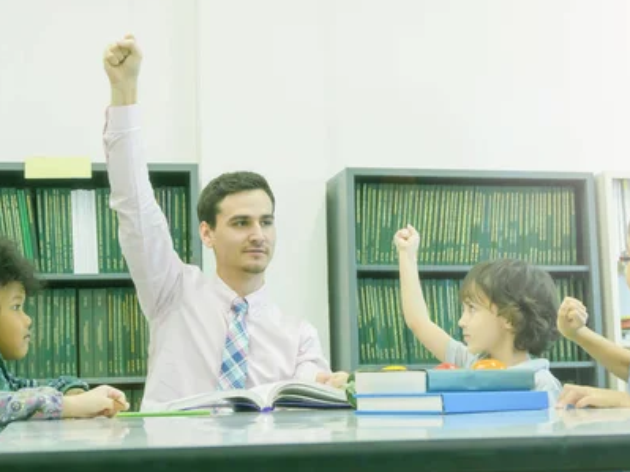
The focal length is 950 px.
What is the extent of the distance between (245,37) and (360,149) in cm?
60

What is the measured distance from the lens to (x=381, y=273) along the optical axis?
130 inches

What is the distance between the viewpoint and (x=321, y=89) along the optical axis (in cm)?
348

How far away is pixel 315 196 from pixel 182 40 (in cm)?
77

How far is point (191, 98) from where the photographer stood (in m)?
3.50

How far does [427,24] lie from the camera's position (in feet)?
12.2

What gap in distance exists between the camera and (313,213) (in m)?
3.40

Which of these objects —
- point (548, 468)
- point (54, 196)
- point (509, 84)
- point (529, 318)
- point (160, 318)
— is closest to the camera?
point (548, 468)

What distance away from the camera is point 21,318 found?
206cm

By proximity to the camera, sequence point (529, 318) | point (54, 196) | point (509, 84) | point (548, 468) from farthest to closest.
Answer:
point (509, 84) > point (54, 196) > point (529, 318) > point (548, 468)

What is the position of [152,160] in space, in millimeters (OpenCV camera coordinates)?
(-592, -276, 3450)

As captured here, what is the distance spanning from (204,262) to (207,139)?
17.4 inches

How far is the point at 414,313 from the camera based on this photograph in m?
2.70

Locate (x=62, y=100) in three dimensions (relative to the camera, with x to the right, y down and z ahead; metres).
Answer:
(-0.92, -0.49, 3.44)

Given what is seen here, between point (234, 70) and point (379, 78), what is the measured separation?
0.59 meters

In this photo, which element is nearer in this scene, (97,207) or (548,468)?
(548,468)

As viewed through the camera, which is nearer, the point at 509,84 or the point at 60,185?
the point at 60,185

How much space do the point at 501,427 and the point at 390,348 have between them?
2.22m

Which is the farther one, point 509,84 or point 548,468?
point 509,84

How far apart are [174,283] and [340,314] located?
0.93m

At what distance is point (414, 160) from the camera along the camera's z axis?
3.63 metres

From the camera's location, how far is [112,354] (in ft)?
10.1

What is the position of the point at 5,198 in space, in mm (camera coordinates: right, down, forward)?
(-1014, -124, 3099)
